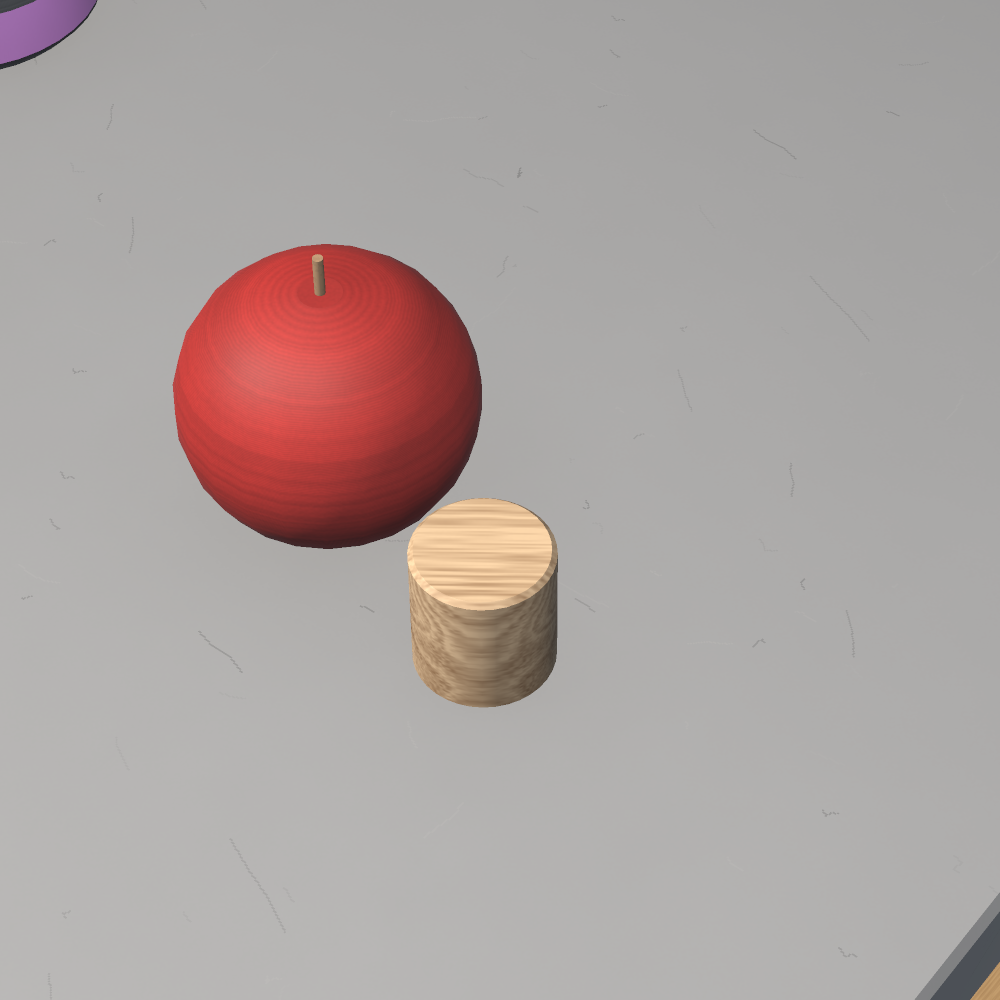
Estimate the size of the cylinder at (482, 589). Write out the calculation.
Real size ≈ 4.6 cm
Endpoints: (482, 498), (482, 707)
Apparent size = 707 - 498 = 209 px
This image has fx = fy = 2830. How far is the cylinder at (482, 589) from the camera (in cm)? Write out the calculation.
Distance = focal length * real size / apparent size = 2830 * 4.6 / 209 = 62.3 cm
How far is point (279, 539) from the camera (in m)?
0.644
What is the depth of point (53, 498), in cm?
67.3
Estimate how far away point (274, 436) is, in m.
0.617
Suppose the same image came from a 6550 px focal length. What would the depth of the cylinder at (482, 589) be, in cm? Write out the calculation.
Distance = focal length * real size / apparent size = 6550 * 4.6 / 209 = 144.2 cm
